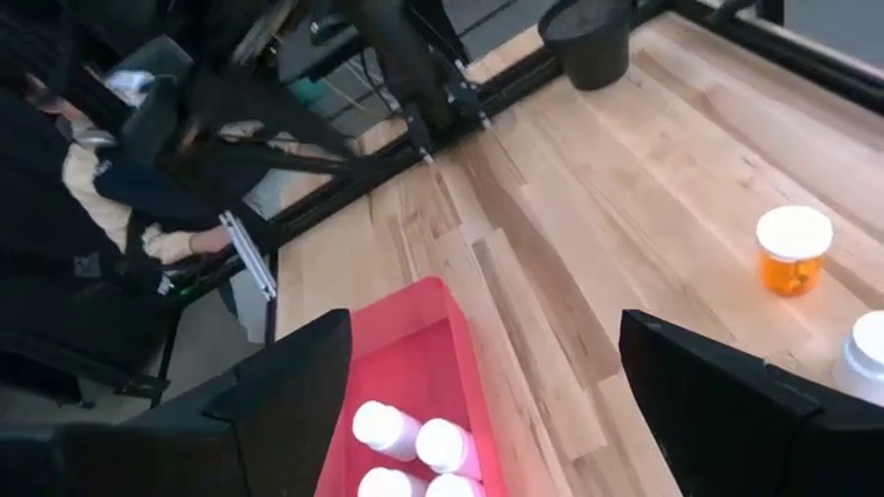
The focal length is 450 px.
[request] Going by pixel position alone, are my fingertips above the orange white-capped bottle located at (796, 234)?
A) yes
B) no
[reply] B)
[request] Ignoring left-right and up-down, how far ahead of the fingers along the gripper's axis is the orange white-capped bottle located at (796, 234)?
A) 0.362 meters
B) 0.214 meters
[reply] B)
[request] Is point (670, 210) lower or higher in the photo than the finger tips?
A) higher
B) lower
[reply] A)
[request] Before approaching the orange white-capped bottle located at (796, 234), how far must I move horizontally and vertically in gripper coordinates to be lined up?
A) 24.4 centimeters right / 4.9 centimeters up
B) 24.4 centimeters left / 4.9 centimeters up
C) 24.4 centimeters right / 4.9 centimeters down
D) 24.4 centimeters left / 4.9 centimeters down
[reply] C)
